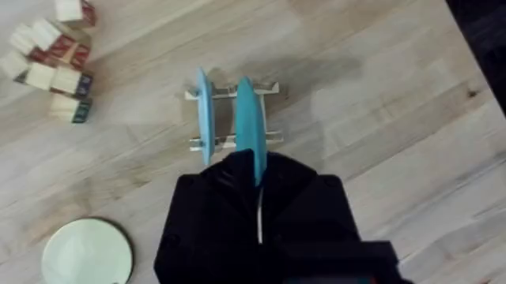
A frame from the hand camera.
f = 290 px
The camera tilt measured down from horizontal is 87 deg.
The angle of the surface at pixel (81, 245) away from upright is 87 deg.
